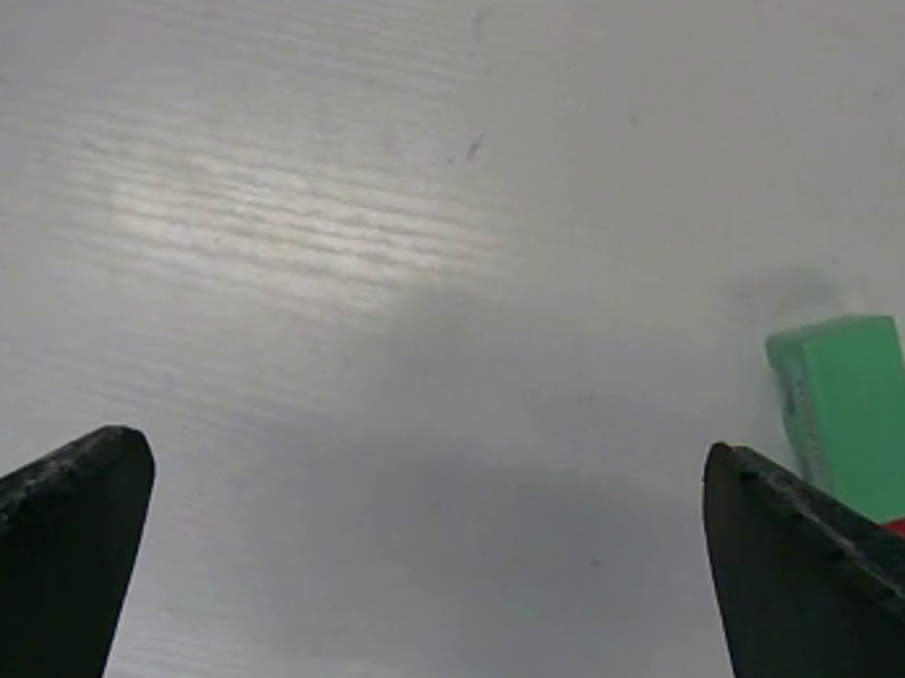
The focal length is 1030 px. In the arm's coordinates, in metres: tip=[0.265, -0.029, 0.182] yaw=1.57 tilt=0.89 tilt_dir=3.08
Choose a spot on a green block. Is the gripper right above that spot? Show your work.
Green block: pixel (854, 426)
Going straight down, the gripper lands at: (404, 403)
Offset right in the image: about 0.130 m
Offset up in the image: about -0.004 m
Image right, in the arm's axes = (cos(yaw), sin(yaw)) = (cos(1.57), sin(1.57)) = (0.001, 1.000)
Image up, in the arm's axes = (-sin(yaw), cos(yaw)) = (-1.000, 0.001)
Move = offset right * image right + offset up * image up = 0.130 * (0.001, 1.000) + (-0.004) * (-1.000, 0.001) = (0.004, 0.130) m
Target = tip + move = (0.265, -0.029) + (0.004, 0.130) = (0.269, 0.101) m
Length of the move = sqrt(0.004^2 + 0.130^2) = 0.130 m
Lined up (within 0.02 m)? 0.130 >= 0.02, so no
